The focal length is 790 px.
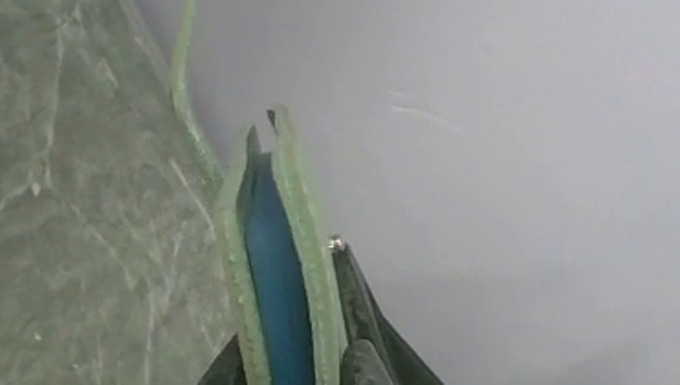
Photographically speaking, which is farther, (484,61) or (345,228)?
(345,228)

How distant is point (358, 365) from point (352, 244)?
0.689 m

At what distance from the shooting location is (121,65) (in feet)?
2.513

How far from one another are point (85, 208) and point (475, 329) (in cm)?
37.8

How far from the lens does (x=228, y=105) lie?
2.765 feet

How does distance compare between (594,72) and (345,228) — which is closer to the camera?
(594,72)

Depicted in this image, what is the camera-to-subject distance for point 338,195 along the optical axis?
31.64 inches

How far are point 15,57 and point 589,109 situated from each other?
0.480 meters

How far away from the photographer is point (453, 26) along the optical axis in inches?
27.69

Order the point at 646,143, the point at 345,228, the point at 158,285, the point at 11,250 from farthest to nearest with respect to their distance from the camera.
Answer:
the point at 345,228
the point at 158,285
the point at 646,143
the point at 11,250

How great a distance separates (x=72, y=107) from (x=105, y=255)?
0.138 meters

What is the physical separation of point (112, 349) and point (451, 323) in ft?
1.076

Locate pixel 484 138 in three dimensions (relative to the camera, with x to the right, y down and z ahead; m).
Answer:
(0.130, -0.047, 0.713)

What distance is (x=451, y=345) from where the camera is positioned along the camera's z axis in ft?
2.559

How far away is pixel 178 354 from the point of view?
0.672 metres

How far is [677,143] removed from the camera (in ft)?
2.082

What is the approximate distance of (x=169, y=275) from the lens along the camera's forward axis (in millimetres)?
700

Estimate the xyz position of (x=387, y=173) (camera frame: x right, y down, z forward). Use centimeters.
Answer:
(4.6, -1.7, 76.9)

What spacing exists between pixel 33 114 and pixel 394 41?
0.320 metres

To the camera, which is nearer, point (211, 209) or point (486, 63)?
point (486, 63)

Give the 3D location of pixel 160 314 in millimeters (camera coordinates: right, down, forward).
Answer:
(-154, 105, 674)

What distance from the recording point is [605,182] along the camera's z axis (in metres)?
0.668

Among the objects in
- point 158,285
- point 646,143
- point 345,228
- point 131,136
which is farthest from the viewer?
point 345,228
